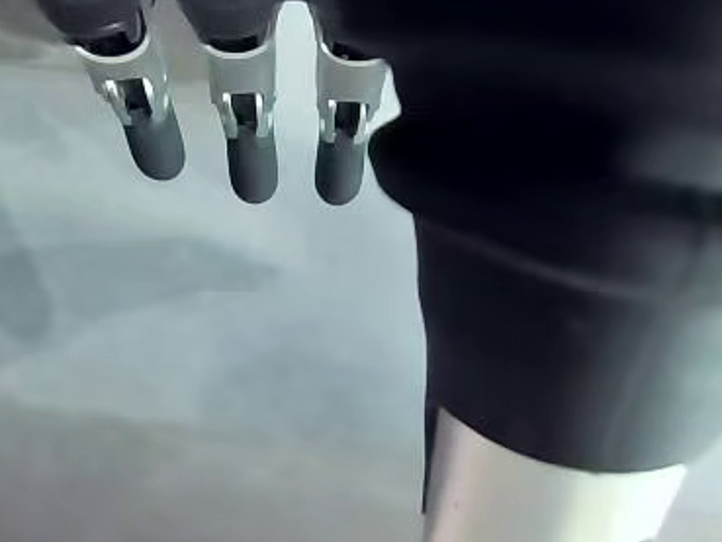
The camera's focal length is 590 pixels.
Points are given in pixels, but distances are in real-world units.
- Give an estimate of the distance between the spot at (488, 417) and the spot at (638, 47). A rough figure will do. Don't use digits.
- four centimetres
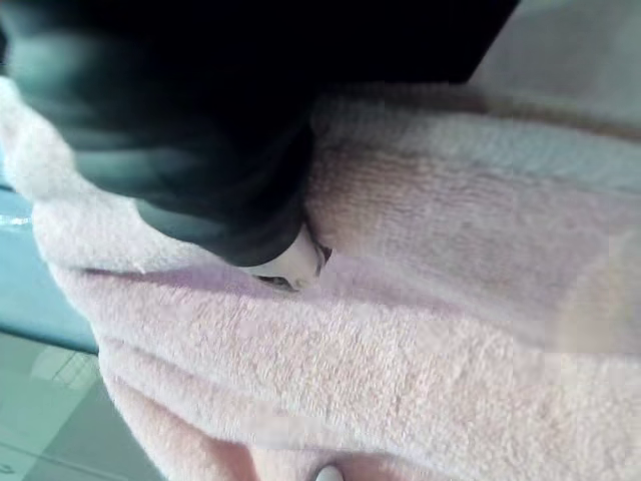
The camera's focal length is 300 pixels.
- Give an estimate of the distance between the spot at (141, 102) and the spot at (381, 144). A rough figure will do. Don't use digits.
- five centimetres
